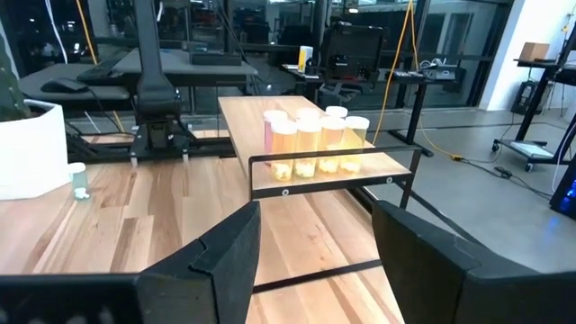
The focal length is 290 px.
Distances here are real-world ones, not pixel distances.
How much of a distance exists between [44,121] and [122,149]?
18.8 centimetres

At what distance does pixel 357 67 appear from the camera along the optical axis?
2.329 m

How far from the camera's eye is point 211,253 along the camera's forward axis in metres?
0.066

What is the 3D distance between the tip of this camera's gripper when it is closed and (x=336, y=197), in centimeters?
46.6

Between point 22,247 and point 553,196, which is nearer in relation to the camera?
point 22,247

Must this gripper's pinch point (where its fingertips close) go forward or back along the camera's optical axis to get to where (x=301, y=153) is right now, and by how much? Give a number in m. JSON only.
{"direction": "forward", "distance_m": 0.185}

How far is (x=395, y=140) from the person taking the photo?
3.296 meters

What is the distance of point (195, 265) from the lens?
6.0 centimetres

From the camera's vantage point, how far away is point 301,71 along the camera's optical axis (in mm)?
2444

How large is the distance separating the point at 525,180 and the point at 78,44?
4.518 metres

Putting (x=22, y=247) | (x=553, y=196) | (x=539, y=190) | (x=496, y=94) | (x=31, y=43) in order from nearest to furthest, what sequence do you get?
(x=22, y=247)
(x=553, y=196)
(x=539, y=190)
(x=31, y=43)
(x=496, y=94)

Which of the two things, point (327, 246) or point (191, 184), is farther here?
point (191, 184)

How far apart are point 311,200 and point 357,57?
200.6cm

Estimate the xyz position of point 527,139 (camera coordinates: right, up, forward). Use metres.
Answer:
(2.712, 0.263, 3.349)

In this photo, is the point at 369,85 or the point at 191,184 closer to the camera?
the point at 191,184

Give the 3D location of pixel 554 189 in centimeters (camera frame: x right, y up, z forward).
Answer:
(223.5, -23.8, 247.5)

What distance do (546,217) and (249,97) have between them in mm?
2467

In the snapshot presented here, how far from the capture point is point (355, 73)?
2344mm

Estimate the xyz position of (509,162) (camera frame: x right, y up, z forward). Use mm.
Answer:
(2205, -7, 2953)

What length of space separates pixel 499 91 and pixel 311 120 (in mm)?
5480

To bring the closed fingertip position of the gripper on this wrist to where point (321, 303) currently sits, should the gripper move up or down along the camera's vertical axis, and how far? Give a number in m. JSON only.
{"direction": "down", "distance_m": 0.151}

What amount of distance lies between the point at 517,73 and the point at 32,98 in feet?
18.885

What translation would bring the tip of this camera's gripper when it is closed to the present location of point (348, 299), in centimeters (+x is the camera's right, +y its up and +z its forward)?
(5.7, -15.0, 24.6)

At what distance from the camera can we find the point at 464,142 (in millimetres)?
3397

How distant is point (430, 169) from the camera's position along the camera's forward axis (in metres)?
2.703

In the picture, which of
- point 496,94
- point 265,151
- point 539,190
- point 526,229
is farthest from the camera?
point 496,94

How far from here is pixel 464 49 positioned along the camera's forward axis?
14.293ft
